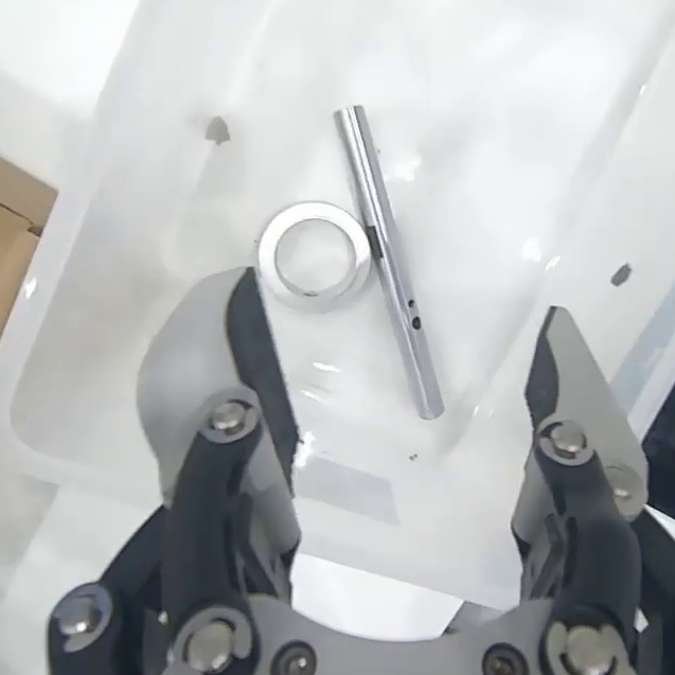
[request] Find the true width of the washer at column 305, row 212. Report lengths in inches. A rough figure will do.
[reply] Approximately 2 in.
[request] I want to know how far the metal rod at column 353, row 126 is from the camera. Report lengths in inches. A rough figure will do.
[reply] Approximately 9 in.
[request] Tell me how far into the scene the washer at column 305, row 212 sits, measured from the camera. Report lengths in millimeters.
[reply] Approximately 238 mm.
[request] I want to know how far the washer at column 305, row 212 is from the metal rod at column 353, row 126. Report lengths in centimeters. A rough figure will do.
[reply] Approximately 5 cm.
